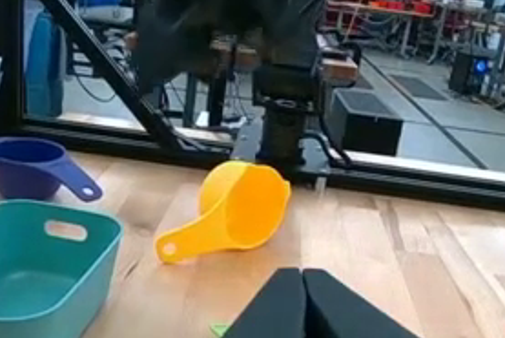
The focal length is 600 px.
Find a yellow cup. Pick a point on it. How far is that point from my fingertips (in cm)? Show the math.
Where the fingertips would meet: pixel (295, 302), depth: about 10.9 cm
Yellow cup: pixel (239, 207), depth: about 52.9 cm
Ahead = object depth - fingertip depth = 52.9 - 10.9 = 42.0 cm
Right of the fingertips: about -0.9 cm
Down from the fingertips: about -1.3 cm
Straight-line distance = sqrt(ahead^2 + right^2 + down^2) = sqrt(42.0^2 + (-0.9)^2 + (-1.3)^2) = 42.0 cm
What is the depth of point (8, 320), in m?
0.30
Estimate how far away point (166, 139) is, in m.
0.75
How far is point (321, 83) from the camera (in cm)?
71.8
